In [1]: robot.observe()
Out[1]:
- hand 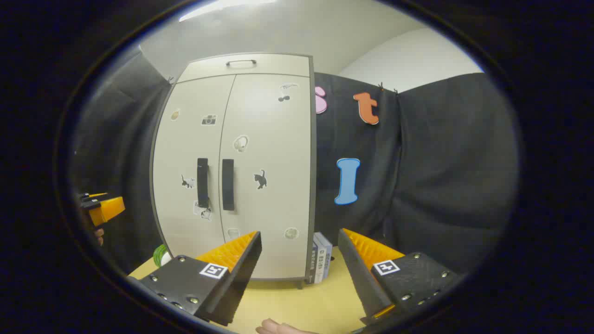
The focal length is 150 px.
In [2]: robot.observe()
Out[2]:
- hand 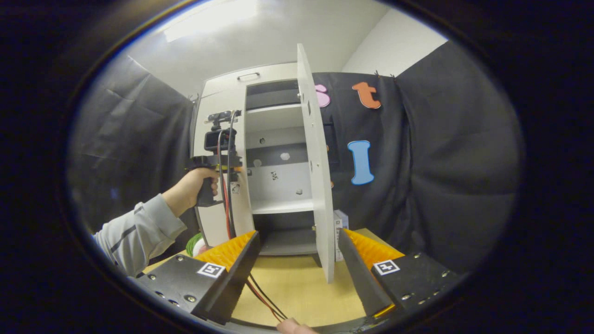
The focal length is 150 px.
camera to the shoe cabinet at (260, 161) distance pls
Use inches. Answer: 32.8
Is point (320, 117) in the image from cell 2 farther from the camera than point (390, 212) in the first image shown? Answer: No.
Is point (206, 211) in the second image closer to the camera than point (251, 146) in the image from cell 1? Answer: No.
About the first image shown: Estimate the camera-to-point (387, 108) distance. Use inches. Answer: 33.4
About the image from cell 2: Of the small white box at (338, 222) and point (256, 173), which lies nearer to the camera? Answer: small white box at (338, 222)
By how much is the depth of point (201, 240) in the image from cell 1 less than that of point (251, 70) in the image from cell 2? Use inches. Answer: 8.3
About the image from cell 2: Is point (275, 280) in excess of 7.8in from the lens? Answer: Yes.
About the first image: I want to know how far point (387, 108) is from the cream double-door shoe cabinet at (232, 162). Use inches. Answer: 42.1
